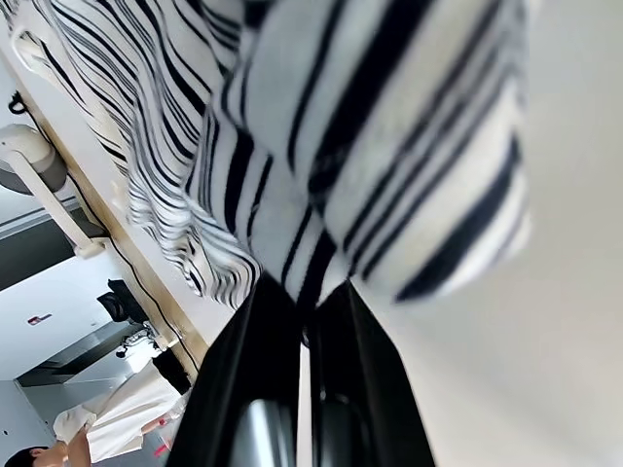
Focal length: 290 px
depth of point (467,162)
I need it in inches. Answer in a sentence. In this image, the depth of point (467,162) is roughly 2.5 inches.
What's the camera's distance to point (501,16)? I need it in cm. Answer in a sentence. Point (501,16) sits 5.0 centimetres from the camera.
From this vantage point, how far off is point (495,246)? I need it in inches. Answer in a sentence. Point (495,246) appears at a camera distance of 2.8 inches.
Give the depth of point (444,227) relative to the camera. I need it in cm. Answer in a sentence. The camera sees point (444,227) at a depth of 7.3 centimetres.
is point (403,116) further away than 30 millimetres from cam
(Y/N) Y.
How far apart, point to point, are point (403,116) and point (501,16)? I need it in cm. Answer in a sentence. The distance of point (403,116) from point (501,16) is about 2.2 centimetres.
